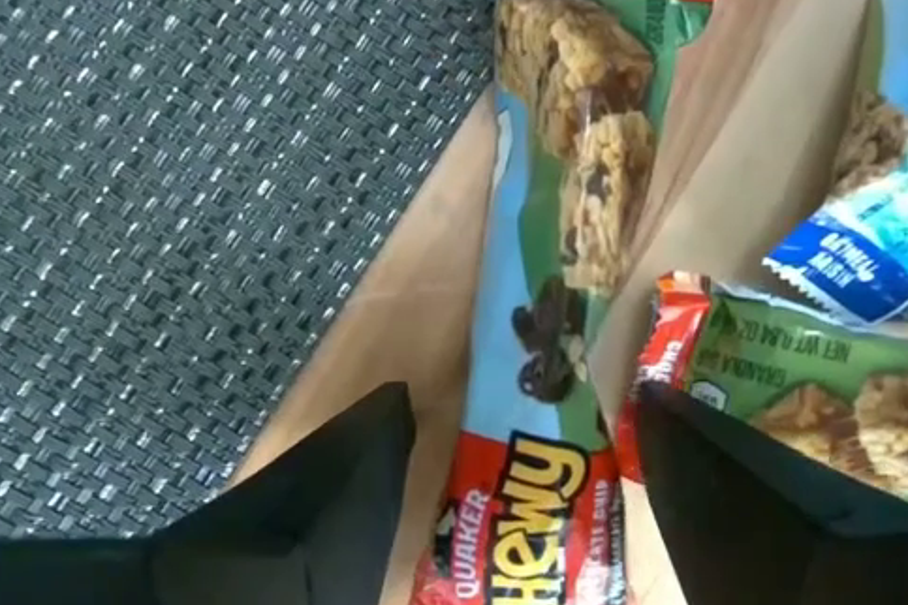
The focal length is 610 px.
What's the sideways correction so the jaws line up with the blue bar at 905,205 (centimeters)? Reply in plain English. The side-to-side move that centers the gripper on the blue bar at 905,205 is 6.8 cm right.
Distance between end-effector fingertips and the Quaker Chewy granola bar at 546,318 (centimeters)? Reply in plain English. Measured from the fingertips, the Quaker Chewy granola bar at 546,318 is 2.3 cm away.
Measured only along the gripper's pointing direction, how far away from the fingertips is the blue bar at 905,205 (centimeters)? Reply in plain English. Measured along the approach axis, the fingertips are short of the blue bar at 905,205 by 1.0 cm.
